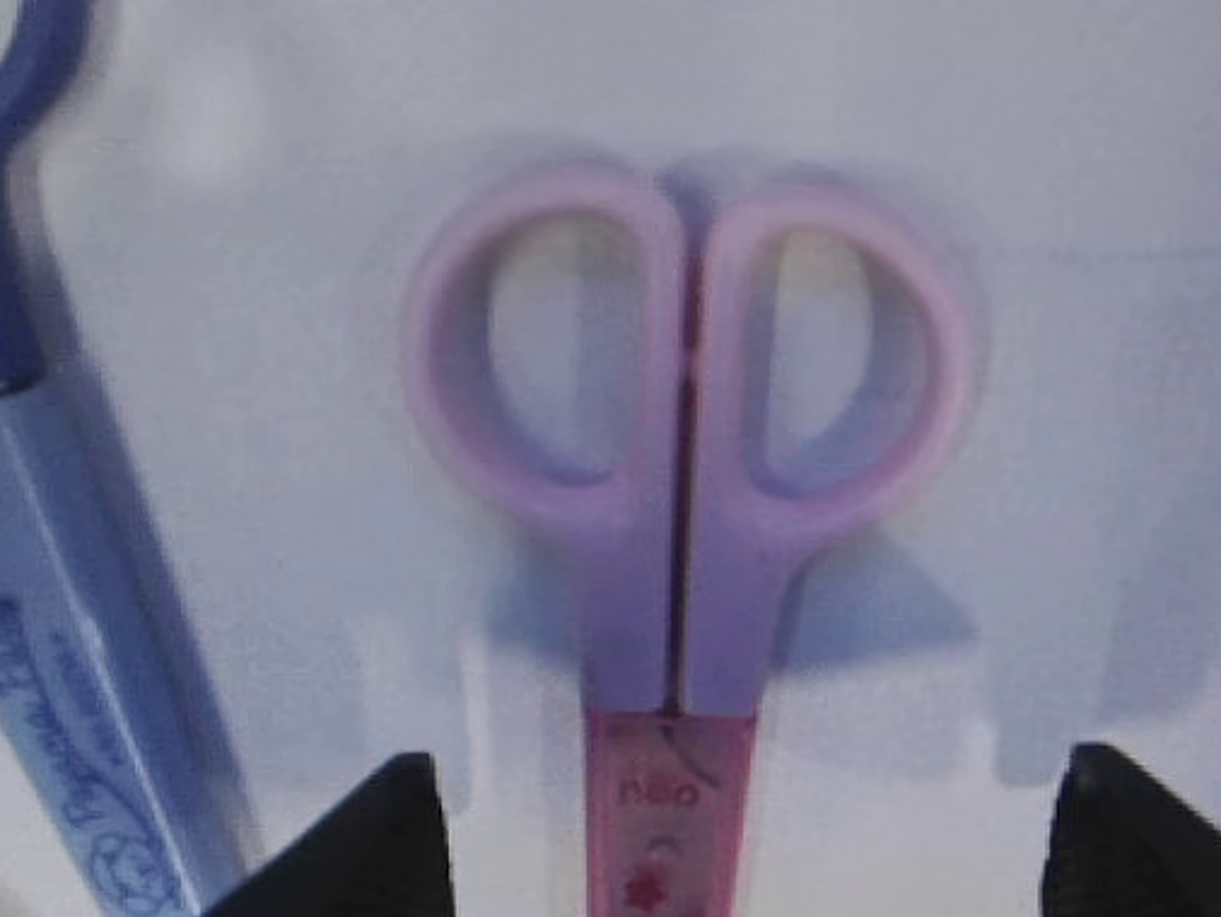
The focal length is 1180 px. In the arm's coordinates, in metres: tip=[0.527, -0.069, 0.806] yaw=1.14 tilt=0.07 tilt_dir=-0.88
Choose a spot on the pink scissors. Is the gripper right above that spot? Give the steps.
Pink scissors: at (681, 727)
Where the gripper would land: (744, 752)
Gap right in the picture ≈ -0.006 m
Gap up in the picture ≈ 0.004 m
Picture right, in the arm's axes = (cos(yaw), sin(yaw)) = (cos(1.14), sin(1.14)) = (0.418, 0.909)
Picture up, in the arm's axes = (-sin(yaw), cos(yaw)) = (-0.909, 0.418)
Move = gap right * picture right + gap up * picture up = -0.006 * (0.418, 0.909) + 0.004 * (-0.909, 0.418) = (-0.006, -0.004) m
Goal = tip + move = (0.527, -0.069) + (-0.006, -0.004) = (0.521, -0.073) m
Length of the move = sqrt((-0.006)^2 + (-0.004)^2) = 0.007 m
Lined up (within 0.02 m)? 0.007 < 0.02, so yes
